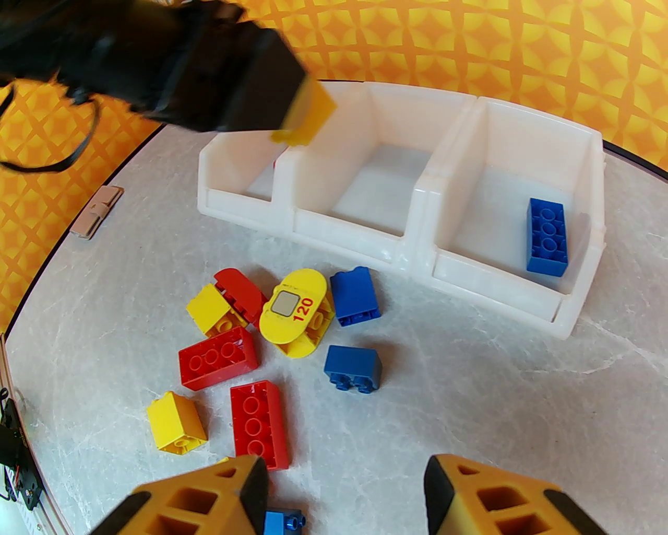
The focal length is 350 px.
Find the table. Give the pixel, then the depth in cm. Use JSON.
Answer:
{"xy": [470, 397], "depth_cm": 21.6}

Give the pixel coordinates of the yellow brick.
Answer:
(306,117)

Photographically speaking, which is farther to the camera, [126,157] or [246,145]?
[126,157]

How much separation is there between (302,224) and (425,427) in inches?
7.10

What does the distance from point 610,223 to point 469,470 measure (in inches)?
11.94

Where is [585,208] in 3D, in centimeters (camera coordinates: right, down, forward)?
(18.3, -5.8, 20.3)

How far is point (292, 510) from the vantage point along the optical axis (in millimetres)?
199

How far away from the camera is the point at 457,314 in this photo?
250 mm

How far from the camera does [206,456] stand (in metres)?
0.239

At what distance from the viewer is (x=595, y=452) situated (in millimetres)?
166

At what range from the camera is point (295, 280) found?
26.4 centimetres

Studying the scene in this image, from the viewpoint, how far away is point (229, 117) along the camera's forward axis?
0.141m

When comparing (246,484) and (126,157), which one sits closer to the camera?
(246,484)

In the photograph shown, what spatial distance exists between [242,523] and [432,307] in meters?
0.221

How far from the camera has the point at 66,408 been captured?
0.982 feet

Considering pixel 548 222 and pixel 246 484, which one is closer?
pixel 246 484

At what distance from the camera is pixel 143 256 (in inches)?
15.27

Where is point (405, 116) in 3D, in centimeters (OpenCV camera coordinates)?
(6.9, -17.2, 32.1)

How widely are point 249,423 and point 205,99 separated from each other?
0.201 meters
